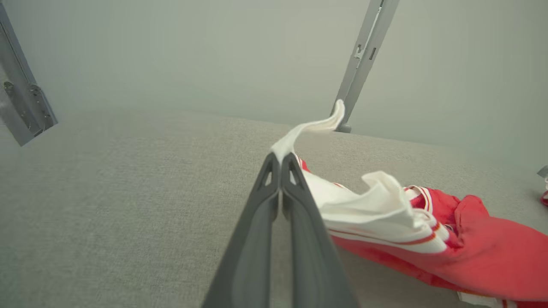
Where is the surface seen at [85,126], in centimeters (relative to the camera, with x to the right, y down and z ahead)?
(-30.9, -3.4, 33.3)

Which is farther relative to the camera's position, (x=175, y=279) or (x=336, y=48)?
(x=336, y=48)

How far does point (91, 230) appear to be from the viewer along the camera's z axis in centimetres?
19.7

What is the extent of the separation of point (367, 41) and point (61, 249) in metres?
0.743

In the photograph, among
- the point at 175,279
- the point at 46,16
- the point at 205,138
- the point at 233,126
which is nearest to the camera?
the point at 175,279

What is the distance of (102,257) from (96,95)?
0.703 metres

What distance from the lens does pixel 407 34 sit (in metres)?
0.586

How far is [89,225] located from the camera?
20.1 centimetres

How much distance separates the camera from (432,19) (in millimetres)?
561

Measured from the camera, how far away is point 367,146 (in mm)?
410

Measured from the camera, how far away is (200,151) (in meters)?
0.312

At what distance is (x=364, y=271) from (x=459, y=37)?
2.454 feet

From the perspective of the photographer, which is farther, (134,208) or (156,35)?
(156,35)

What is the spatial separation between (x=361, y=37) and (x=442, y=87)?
1.137 feet

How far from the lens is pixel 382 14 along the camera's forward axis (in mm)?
556

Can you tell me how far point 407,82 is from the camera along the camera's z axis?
2.198 ft

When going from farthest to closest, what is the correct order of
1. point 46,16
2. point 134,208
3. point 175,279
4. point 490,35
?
point 490,35 > point 46,16 > point 134,208 > point 175,279

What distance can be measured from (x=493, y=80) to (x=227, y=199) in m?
0.947

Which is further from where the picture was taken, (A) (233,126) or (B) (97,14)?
(B) (97,14)

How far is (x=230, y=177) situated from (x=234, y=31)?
46.9 centimetres

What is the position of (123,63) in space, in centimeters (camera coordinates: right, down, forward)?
(-45.0, -25.3, 61.2)

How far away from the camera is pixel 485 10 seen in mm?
542

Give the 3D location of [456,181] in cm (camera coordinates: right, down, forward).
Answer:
(32.3, 6.0, 35.6)
